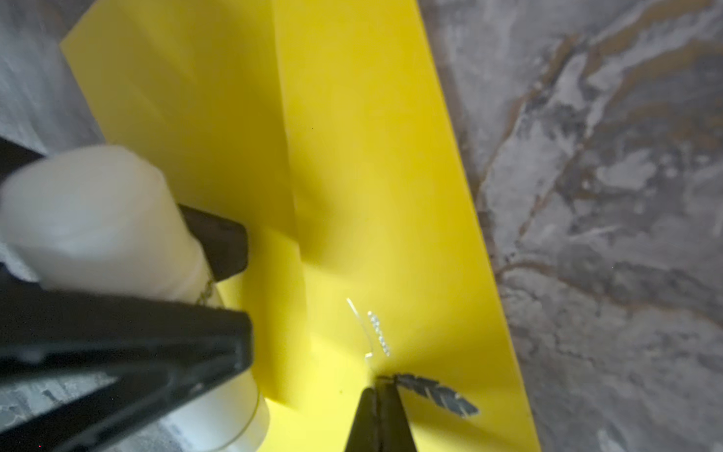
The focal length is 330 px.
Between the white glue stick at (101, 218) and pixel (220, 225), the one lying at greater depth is pixel (220, 225).
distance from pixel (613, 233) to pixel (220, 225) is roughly 89 mm
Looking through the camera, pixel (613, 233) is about 61 mm away.
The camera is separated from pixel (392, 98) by 69 mm.
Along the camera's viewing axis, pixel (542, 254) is 68 mm out.
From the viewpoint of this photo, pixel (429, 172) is 71 mm away.
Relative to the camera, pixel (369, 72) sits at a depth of 69 mm.
